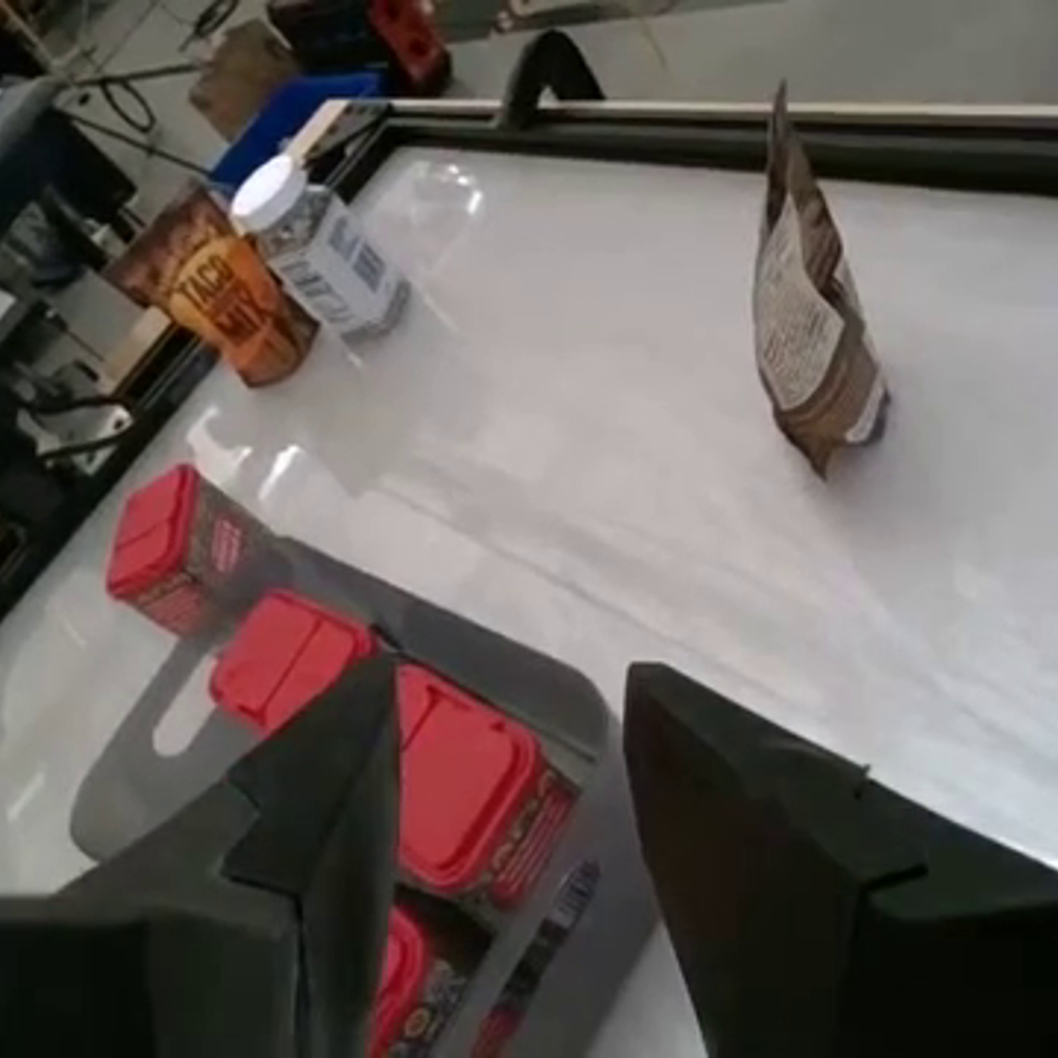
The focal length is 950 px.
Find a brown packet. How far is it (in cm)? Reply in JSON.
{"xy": [186, 268], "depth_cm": 56.4}
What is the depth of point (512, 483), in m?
0.443
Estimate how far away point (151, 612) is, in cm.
44.8
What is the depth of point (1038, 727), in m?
0.267
